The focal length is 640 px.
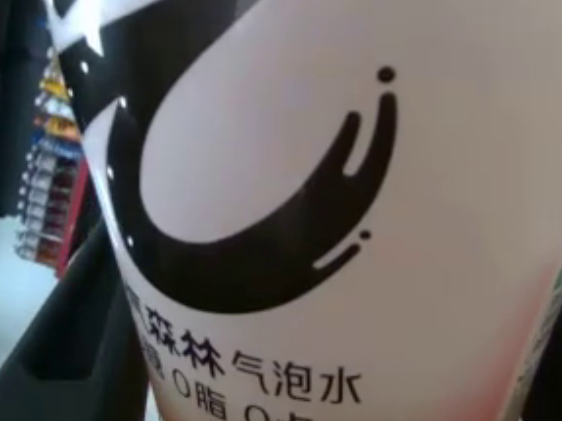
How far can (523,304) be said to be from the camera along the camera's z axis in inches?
2.74

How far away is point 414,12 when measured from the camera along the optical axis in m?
0.051

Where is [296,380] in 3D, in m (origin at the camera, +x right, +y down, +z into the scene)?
(0.002, 0.019, 0.071)

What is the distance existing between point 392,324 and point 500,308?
1.2cm

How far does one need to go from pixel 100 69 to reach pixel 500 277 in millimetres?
45

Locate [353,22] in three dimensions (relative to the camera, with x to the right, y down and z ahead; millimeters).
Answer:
(6, -15, 52)

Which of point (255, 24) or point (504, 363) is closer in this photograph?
point (255, 24)

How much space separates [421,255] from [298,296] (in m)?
0.013

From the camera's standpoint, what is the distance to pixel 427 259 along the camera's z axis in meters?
0.063

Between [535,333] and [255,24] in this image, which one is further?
[535,333]

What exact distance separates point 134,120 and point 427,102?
28mm

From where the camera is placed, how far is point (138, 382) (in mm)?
91

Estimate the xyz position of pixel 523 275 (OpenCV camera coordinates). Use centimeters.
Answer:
(2.5, 0.7, 6.7)

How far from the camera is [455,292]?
0.215 feet

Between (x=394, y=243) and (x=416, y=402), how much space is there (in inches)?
0.86

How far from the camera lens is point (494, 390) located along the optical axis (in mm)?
76

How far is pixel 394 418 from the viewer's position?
2.90 inches

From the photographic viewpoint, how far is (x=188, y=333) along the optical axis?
0.073 metres

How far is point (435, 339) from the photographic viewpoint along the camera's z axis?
6.8cm
